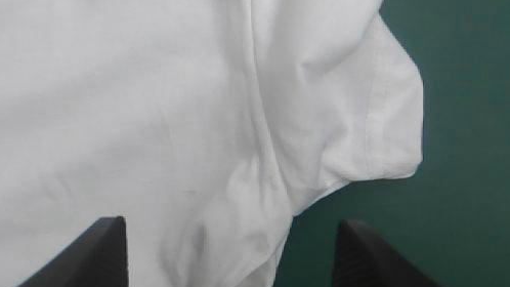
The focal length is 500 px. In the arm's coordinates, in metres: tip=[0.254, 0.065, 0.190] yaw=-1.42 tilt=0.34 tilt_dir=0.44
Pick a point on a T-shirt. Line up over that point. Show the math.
T-shirt: at (183, 68)
Where the gripper would land: (249, 191)
Error right in the image ~ -0.032 m
Error up in the image ~ 0.052 m
Image right, in the arm's axes = (cos(yaw), sin(yaw)) = (cos(-1.42), sin(-1.42)) = (0.150, -0.989)
Image up, in the arm's axes = (-sin(yaw), cos(yaw)) = (0.989, 0.150)
Move = error right * image right + error up * image up = -0.032 * (0.150, -0.989) + 0.052 * (0.989, 0.150) = (0.047, 0.039) m
New position = tip + move = (0.254, 0.065) + (0.047, 0.039) = (0.301, 0.104) m
Length of the move = sqrt(0.047**2 + 0.039**2) = 0.061 m
Lined up before moving (within 0.02 m)? 0.061 >= 0.02, so no
